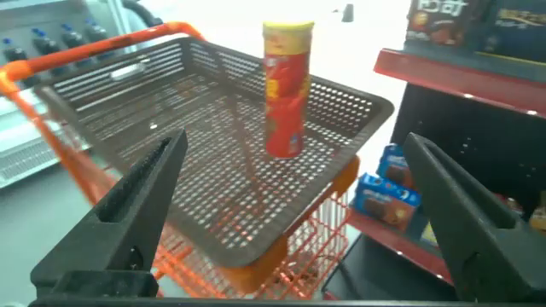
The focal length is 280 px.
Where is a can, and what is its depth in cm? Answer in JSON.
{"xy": [286, 85], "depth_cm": 35.6}
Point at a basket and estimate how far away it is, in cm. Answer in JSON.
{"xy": [127, 94], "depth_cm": 58.8}
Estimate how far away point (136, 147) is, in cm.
47.6
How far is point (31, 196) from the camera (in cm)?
149.1
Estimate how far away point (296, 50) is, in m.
0.33
